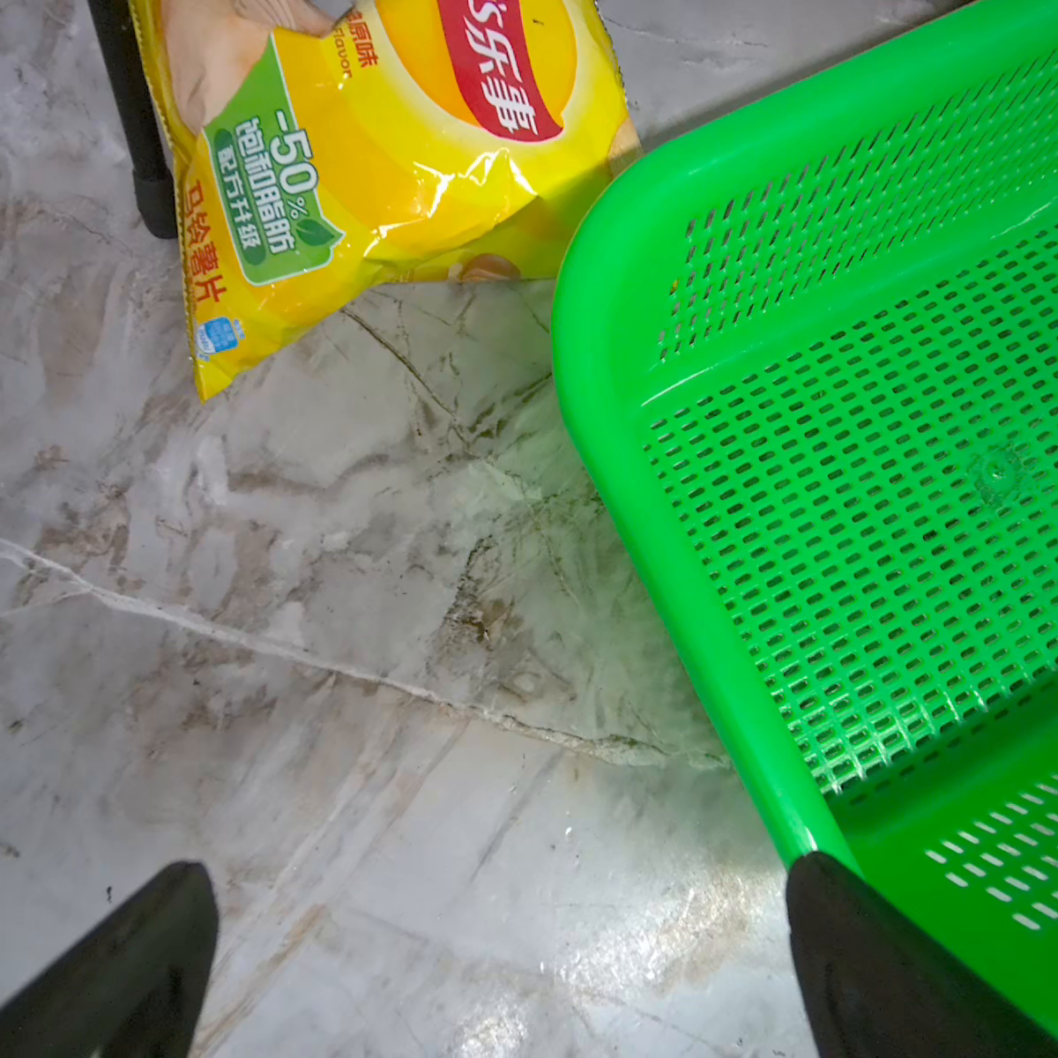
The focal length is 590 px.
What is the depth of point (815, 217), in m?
0.215
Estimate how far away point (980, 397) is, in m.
0.262
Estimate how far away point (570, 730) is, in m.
0.240
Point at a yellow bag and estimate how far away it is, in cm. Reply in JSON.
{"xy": [395, 154], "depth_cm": 19.4}
